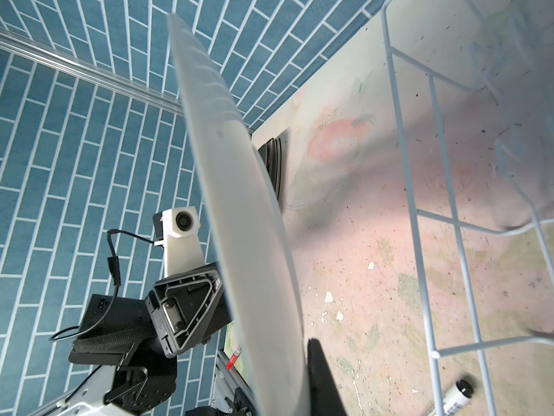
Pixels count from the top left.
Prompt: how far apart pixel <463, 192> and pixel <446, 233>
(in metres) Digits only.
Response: 0.044

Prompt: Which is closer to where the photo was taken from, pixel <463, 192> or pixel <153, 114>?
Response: pixel <463, 192>

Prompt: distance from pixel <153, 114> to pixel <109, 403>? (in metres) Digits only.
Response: 0.740

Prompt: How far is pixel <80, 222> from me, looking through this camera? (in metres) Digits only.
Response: 0.679

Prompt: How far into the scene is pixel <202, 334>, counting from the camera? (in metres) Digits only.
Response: 0.202

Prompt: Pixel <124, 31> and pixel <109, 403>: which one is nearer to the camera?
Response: pixel <109, 403>

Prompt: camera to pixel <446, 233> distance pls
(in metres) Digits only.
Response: 0.238

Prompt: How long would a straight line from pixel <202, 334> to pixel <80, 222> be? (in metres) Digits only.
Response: 0.667

